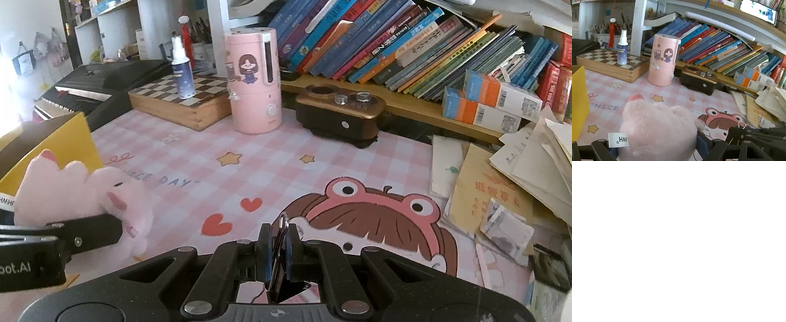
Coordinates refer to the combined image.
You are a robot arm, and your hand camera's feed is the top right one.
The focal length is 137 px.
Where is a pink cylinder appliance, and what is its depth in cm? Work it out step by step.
Position in the image: (663, 60)
Edges: (650, 58), (676, 63)
Size in the image = √((676 - 650)² + (63 - 58)²) = 26 px
Actual size ≈ 8.1 cm
Distance from the camera = focal length × actual size / size in the image = 137 × 8.1 / 26 = 42.7 cm
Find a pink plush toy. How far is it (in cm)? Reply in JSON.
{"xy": [658, 129], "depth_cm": 10.6}
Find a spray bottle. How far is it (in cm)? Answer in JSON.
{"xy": [622, 48], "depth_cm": 40.5}
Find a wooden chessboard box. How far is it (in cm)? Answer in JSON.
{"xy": [612, 65], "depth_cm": 42.8}
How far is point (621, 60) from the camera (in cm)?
42.6
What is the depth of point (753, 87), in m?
0.485
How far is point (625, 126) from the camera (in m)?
0.107
